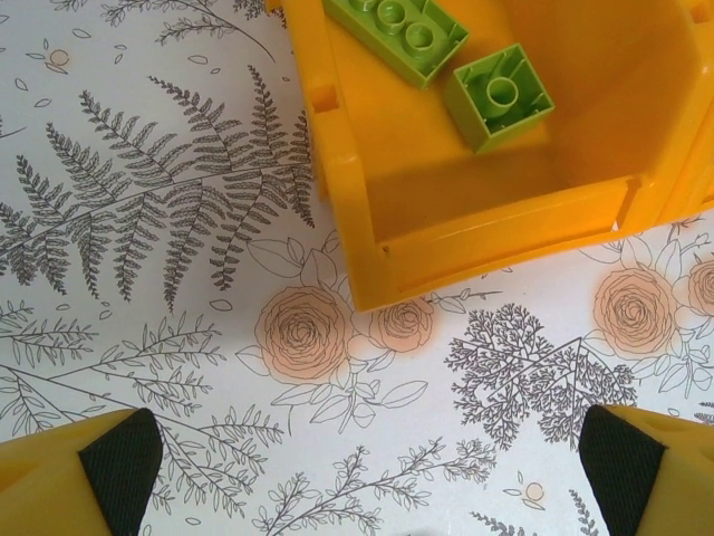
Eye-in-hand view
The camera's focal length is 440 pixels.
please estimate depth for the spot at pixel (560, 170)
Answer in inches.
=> 7.7 in, roughly.
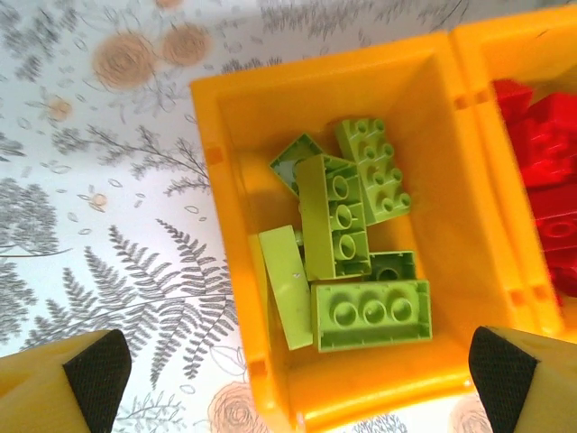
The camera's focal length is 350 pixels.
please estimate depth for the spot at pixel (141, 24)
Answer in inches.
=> 9.2 in, roughly.
